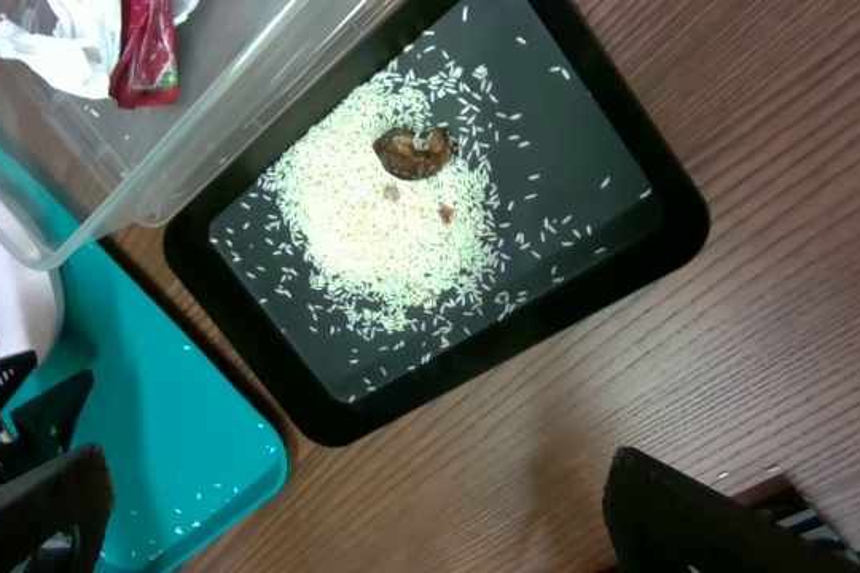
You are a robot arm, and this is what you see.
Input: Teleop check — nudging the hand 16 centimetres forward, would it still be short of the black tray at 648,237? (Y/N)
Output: Y.
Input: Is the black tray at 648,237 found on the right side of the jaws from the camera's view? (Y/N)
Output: Y.
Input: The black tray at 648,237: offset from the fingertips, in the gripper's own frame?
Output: 16.3 centimetres to the right; 2.5 centimetres down; 20.3 centimetres forward.
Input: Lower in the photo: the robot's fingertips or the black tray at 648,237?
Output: The robot's fingertips.
